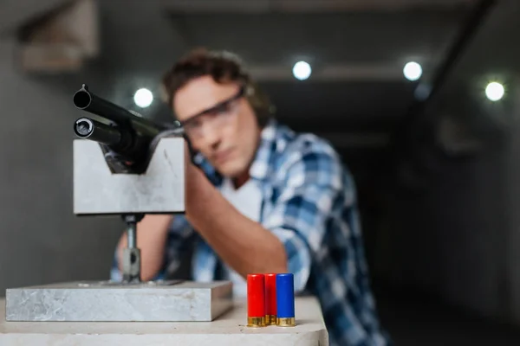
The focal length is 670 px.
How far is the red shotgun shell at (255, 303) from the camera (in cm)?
75.3
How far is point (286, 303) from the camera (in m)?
0.756
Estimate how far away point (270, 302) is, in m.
0.765
